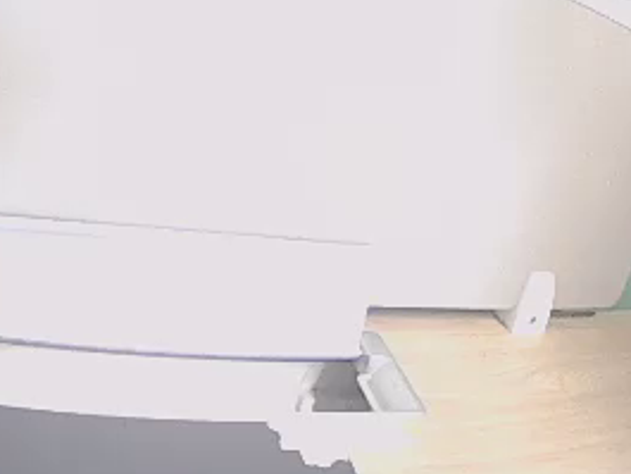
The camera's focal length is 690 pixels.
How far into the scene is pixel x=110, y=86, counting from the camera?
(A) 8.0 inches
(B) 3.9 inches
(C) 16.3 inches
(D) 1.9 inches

C

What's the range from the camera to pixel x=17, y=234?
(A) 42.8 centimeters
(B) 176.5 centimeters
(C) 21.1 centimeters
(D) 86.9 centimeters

A

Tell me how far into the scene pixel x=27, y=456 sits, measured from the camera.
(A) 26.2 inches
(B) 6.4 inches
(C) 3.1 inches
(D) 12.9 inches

D

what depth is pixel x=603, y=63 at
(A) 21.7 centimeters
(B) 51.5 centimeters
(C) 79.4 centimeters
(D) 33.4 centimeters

B

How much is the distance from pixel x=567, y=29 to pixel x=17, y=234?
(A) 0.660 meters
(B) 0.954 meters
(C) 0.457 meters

C

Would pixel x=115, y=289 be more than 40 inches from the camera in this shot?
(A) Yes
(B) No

B

